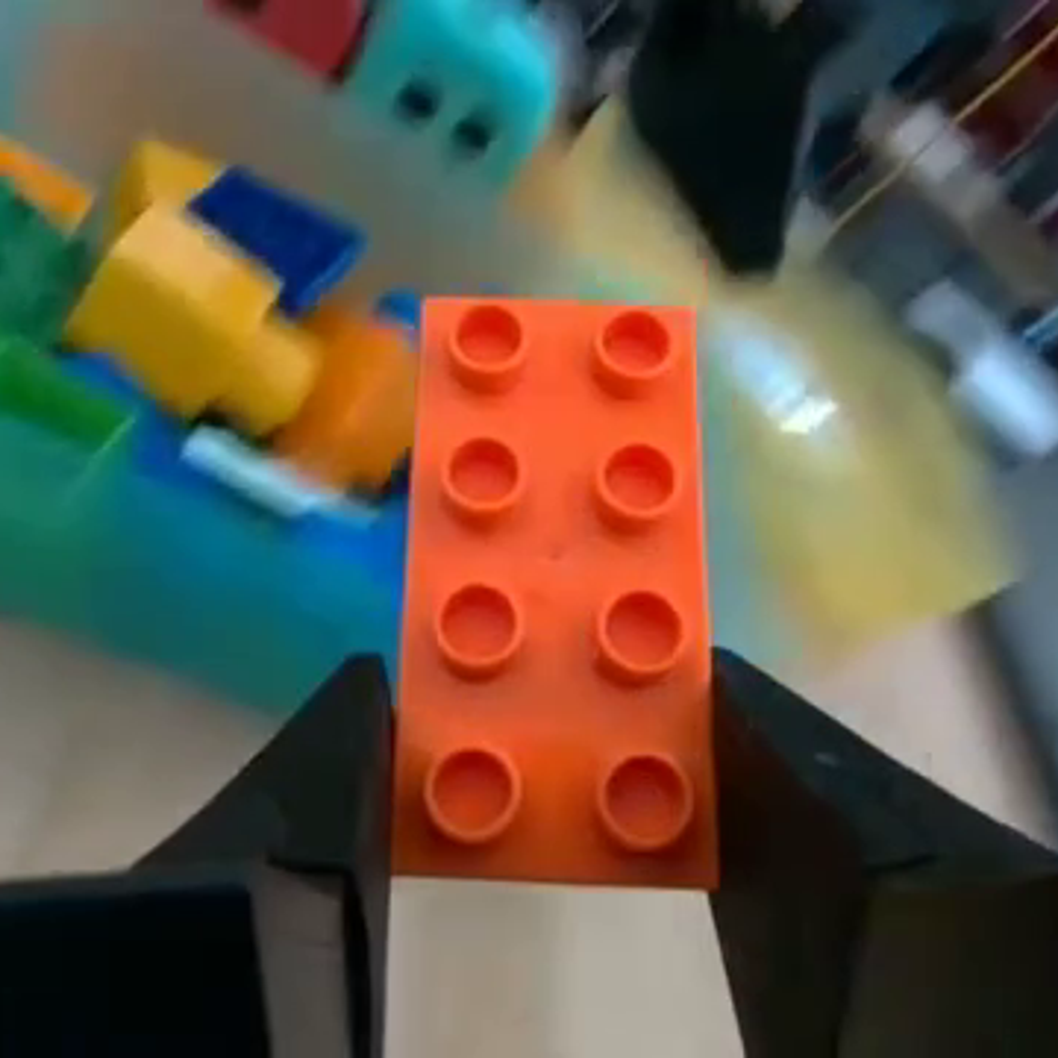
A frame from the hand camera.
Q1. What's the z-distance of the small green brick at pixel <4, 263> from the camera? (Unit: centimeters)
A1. 21.6 cm

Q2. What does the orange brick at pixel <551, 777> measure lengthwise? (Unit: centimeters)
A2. 5.9 cm

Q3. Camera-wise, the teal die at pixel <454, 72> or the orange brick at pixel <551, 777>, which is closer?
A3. the orange brick

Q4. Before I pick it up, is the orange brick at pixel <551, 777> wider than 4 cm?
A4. no

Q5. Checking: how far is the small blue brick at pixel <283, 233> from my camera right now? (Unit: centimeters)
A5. 25.9 cm

